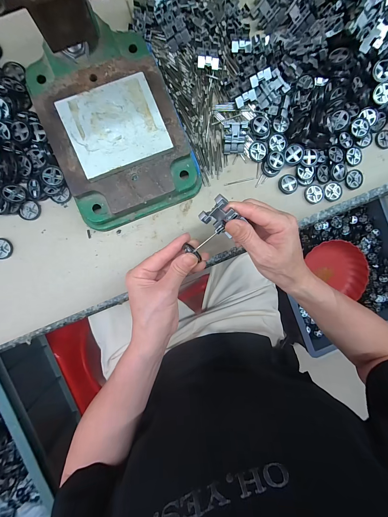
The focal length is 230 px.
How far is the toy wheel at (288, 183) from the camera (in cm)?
32.6
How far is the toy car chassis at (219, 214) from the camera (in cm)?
23.8
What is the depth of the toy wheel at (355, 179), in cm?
33.5
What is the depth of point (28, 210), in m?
0.299
